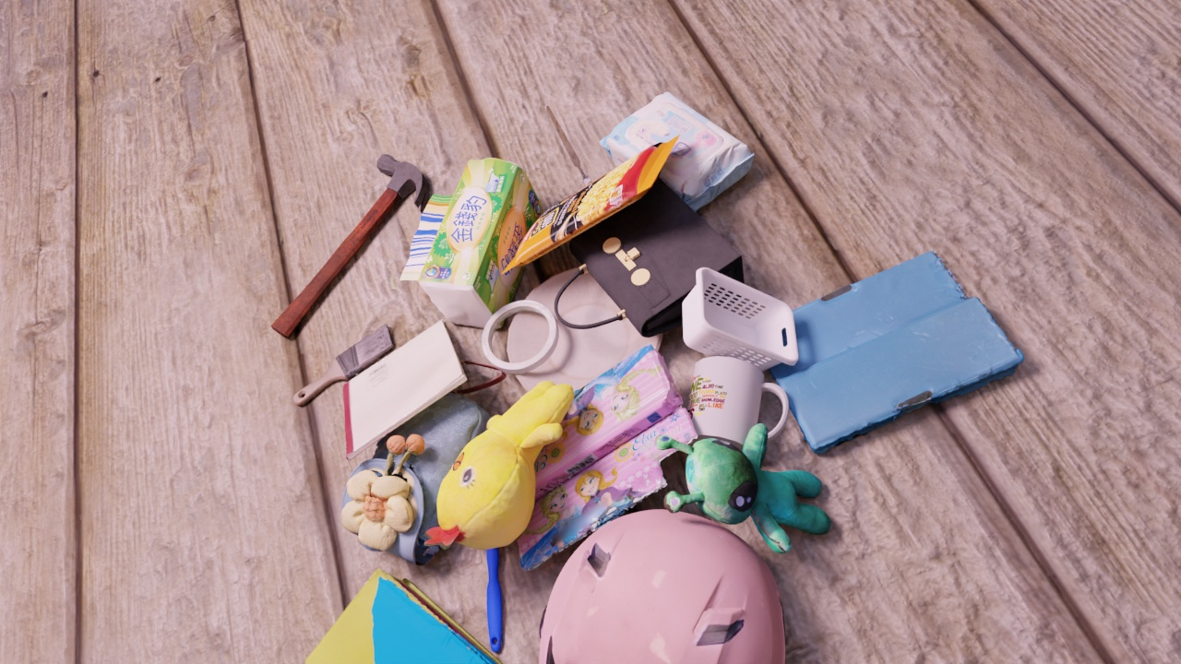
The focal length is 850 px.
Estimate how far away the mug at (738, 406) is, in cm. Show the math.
Edge pixels: (688, 402), (789, 402)
Actual span across the line of sight ≈ 10.5 cm
Span in the image = 789 - 688 = 101 px
Depth = focal length · actual span / span in the image = 850 · 10.5 / 101 = 88.4 cm
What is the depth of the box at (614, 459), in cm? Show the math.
Edge pixels: (517, 546), (696, 431)
Actual span across the line of sight ≈ 22.1 cm
Span in the image = √((696 - 517)² + (546 - 431)²) = 213 px
Depth = focal length · actual span / span in the image = 850 · 22.1 / 213 = 88.2 cm
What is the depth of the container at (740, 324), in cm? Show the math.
Edge pixels: (682, 302), (798, 353)
Actual span across the line of sight ≈ 13.5 cm
Span in the image = √((798 - 682)² + (353 - 302)²) = 127 px
Depth = focal length · actual span / span in the image = 850 · 13.5 / 127 = 90.4 cm
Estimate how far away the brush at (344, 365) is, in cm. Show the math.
Edge pixels: (293, 401), (392, 335)
Actual span across the line of sight ≈ 15.2 cm
Span in the image = √((392 - 293)² + (401 - 335)²) = 119 px
Depth = focal length · actual span / span in the image = 850 · 15.2 / 119 = 108.6 cm
